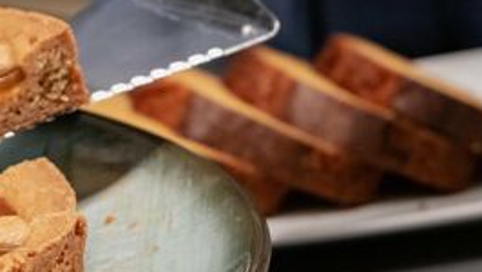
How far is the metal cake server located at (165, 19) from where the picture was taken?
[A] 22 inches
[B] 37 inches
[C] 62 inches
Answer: B
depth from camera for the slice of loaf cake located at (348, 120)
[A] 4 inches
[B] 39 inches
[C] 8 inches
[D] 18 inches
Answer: B
